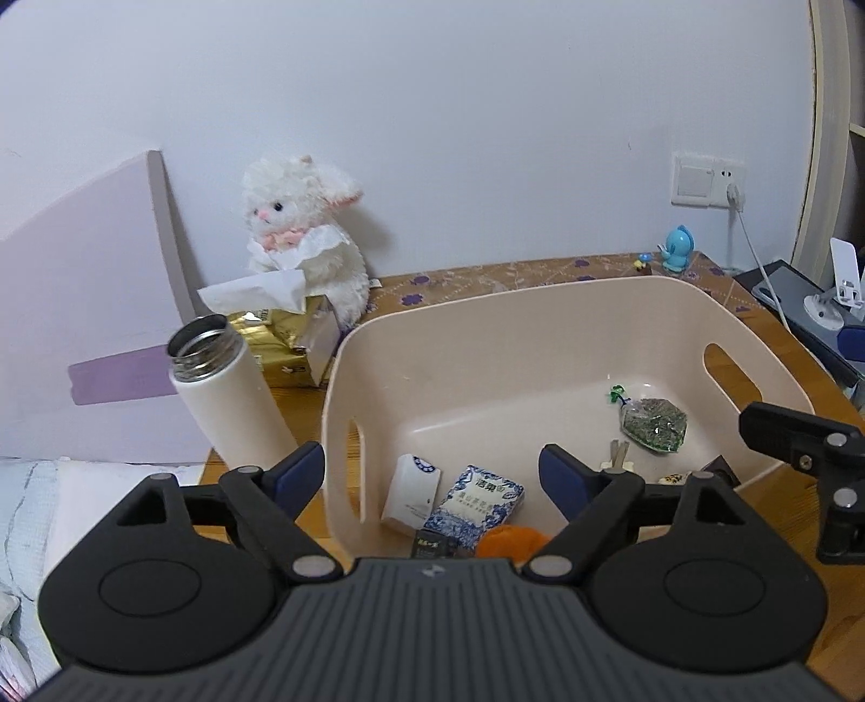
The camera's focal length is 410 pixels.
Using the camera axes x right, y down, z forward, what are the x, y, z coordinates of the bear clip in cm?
(15.4, 8.8, 30.5)
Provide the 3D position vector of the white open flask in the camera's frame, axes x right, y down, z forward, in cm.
(-14.1, 3.2, 25.1)
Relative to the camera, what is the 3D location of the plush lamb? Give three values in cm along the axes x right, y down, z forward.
(-14.8, -11.3, 43.6)
